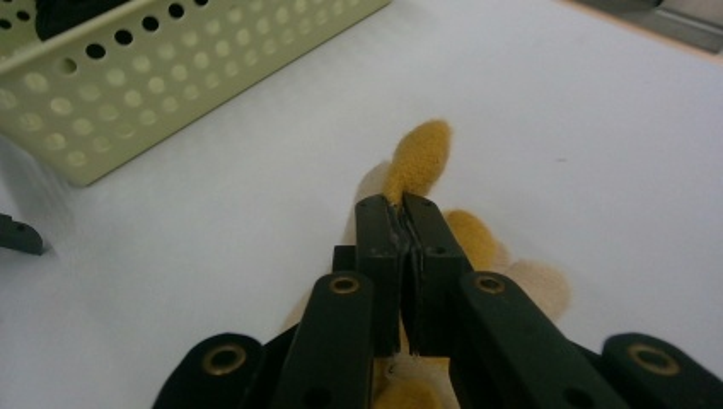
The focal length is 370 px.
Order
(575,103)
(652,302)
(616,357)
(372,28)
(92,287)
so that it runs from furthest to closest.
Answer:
(372,28), (575,103), (92,287), (652,302), (616,357)

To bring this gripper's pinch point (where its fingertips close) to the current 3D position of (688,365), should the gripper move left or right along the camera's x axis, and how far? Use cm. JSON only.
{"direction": "right", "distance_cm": 3.9}

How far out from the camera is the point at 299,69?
0.260m

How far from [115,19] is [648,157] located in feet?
0.931

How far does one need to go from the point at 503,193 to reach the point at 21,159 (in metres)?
0.299

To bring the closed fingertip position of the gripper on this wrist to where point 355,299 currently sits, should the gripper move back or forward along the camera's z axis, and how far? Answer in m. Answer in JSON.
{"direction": "back", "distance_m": 0.044}

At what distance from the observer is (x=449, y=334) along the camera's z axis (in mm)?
77

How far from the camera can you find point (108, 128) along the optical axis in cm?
20.8

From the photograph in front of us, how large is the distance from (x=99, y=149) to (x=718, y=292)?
12.72 inches

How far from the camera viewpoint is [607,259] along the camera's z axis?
17.6 cm

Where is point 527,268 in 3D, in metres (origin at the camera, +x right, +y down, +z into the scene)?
(0.079, 0.030, 0.174)

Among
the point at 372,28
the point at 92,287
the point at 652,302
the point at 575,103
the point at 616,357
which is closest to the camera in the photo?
the point at 616,357

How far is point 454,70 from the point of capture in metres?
0.248

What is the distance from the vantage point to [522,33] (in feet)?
0.855

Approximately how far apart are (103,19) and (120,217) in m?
0.103

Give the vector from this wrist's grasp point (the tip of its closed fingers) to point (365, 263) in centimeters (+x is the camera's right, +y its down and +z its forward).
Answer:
(-0.8, 0.6, -3.2)

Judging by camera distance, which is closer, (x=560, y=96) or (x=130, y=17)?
(x=130, y=17)

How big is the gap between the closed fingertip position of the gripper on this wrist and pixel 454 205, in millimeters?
95

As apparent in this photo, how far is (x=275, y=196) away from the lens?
0.210m

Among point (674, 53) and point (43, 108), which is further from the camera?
point (674, 53)

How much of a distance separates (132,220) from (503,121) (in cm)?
22.5

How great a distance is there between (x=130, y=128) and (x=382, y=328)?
0.209 meters

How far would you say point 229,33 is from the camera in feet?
0.716

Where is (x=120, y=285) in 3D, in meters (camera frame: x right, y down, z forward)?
(-0.125, 0.042, 0.191)

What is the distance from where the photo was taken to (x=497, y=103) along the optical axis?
0.231 metres

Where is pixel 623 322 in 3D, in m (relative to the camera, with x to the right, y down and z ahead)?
(0.115, 0.052, 0.162)
